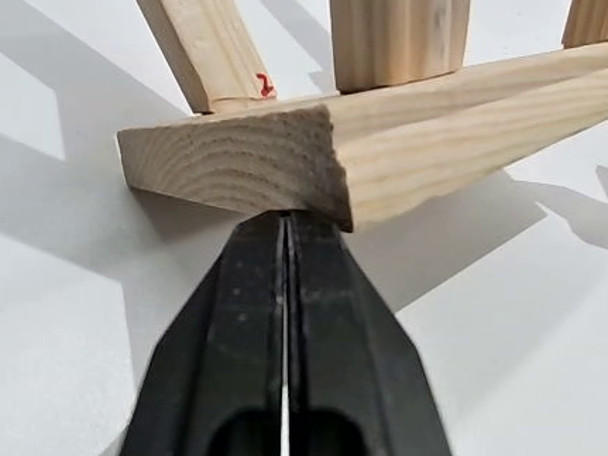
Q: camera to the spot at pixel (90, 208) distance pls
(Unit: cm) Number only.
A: 17.4
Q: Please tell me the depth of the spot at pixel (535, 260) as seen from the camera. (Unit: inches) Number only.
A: 9.7
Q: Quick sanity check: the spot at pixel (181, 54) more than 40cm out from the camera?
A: no
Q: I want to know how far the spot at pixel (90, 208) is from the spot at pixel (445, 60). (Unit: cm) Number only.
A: 14.6
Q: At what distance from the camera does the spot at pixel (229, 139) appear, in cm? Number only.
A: 10.8
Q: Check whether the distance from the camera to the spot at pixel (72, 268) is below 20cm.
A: yes
